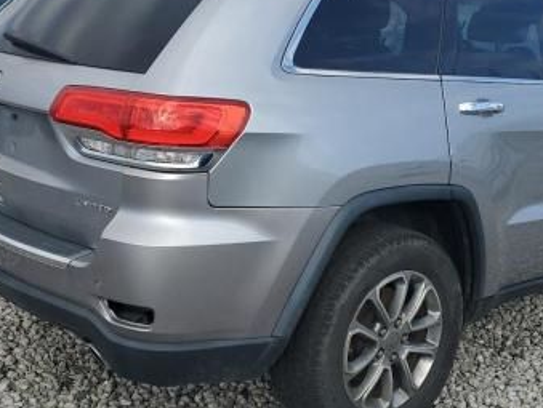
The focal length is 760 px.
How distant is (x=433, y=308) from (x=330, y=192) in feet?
2.40

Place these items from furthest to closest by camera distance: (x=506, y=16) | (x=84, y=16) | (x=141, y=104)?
(x=506, y=16)
(x=84, y=16)
(x=141, y=104)

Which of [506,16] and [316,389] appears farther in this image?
[506,16]

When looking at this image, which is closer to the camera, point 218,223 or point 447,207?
point 218,223

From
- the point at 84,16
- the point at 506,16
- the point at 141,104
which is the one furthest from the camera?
the point at 506,16

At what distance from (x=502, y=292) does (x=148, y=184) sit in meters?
1.62

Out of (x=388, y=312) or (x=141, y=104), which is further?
(x=388, y=312)

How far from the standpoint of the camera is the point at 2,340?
133 inches

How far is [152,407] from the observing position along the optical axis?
296 centimetres

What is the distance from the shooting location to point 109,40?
94.6 inches

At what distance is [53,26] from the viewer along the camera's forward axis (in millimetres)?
2654

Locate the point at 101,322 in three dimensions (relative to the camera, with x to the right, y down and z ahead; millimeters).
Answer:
(-492, 344, 2307)

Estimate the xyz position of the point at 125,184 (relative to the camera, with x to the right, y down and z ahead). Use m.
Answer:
(-0.40, -0.06, 2.17)

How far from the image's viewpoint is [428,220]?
2809mm

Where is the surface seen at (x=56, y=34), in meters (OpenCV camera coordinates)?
(-0.72, -0.57, 2.60)

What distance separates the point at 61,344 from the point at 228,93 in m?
1.68

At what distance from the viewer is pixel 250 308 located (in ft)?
7.49

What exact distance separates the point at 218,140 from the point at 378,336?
0.96 metres

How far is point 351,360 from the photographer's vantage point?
103 inches

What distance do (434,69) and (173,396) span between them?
5.25 feet

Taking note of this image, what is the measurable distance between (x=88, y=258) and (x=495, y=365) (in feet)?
6.48

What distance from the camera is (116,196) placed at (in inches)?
86.8

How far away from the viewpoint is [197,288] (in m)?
2.19
